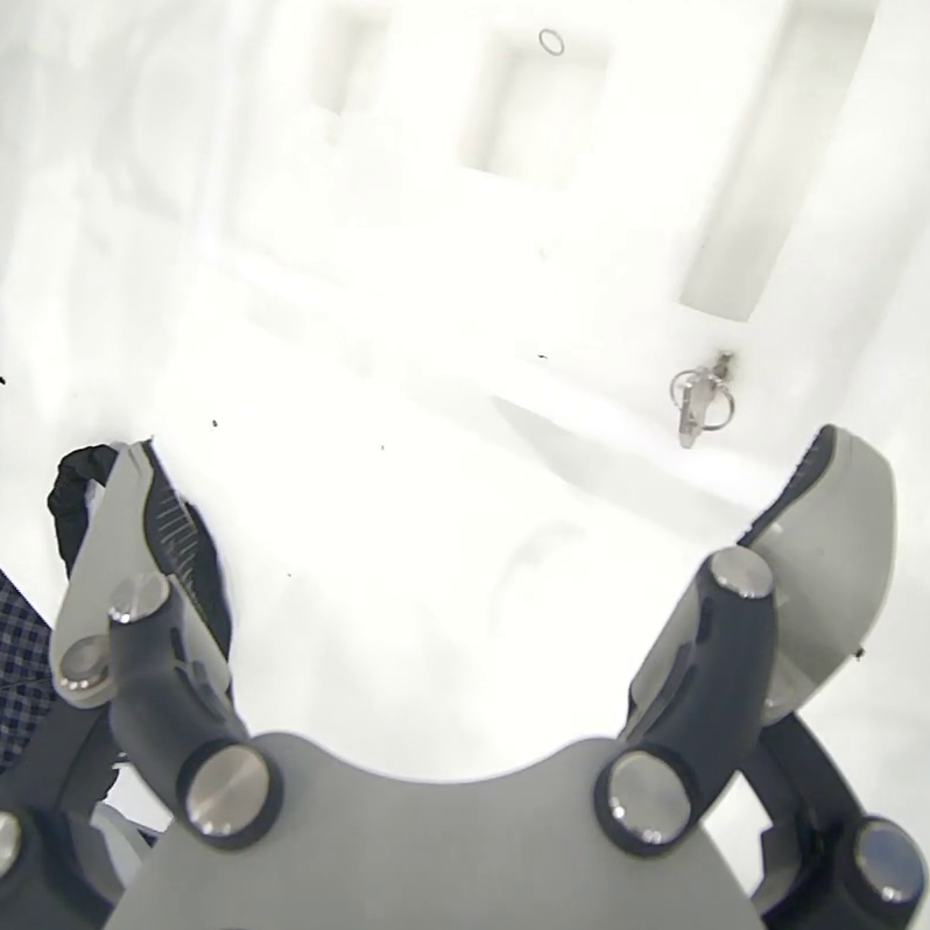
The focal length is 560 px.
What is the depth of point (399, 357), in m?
0.280
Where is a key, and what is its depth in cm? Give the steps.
Position in the image: (699, 395)
Edges: (673, 401), (733, 400)
Size in the image = √((733 − 673)² + (401 − 400)²) = 60 px
True size ≈ 1.8 cm
Depth = focal length × true size / size in the image = 560 × 1.8 / 60 = 16.8 cm
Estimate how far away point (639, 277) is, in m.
0.185
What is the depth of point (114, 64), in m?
0.367
